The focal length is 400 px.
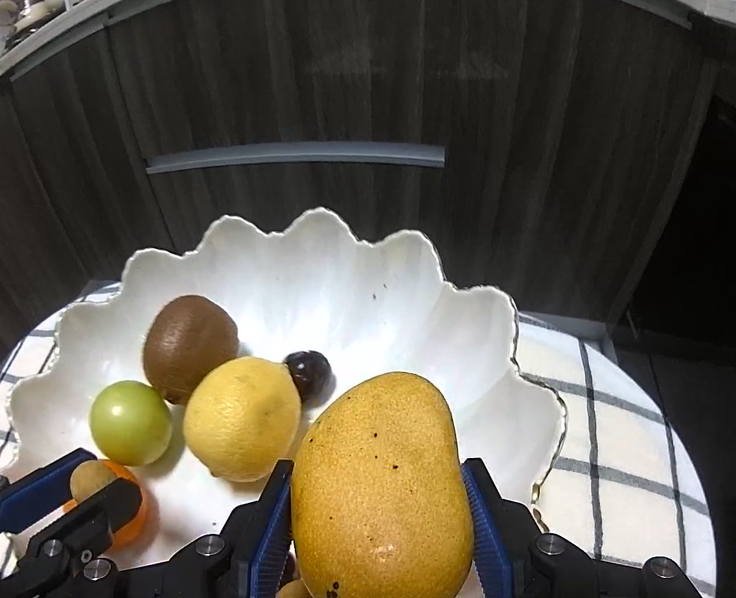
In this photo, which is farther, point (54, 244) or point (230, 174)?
point (54, 244)

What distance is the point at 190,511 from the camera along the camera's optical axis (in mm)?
174

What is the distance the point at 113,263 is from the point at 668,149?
125.1 cm

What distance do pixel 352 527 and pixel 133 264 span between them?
22.6cm

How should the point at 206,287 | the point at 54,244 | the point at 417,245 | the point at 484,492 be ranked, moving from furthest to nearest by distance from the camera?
the point at 54,244 > the point at 206,287 > the point at 417,245 > the point at 484,492

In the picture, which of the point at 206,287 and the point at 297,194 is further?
the point at 297,194

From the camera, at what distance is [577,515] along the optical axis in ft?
0.550

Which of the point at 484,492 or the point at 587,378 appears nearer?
the point at 484,492

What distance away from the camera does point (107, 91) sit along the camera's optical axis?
22.88 inches

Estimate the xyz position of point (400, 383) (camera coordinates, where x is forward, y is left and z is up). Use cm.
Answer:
(11.4, -0.9, -2.4)

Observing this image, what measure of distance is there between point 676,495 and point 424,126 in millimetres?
582

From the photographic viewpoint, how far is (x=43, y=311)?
0.808 meters

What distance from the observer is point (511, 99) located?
1.721 feet

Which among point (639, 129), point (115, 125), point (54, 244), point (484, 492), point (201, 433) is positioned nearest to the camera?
point (484, 492)

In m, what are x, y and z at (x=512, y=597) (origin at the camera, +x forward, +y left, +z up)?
(0.056, -0.028, -0.055)

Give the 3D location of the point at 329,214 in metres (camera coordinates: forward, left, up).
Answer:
(0.239, 0.023, 0.052)

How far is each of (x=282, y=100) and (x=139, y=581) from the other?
667mm

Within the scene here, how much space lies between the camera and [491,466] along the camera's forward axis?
6.09 inches

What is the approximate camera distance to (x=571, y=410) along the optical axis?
21.4 centimetres

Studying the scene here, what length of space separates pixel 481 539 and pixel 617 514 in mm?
150

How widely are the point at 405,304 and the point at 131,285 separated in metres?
0.176

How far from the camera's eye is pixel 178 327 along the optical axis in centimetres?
19.6

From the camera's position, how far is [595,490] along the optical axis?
17.6 centimetres
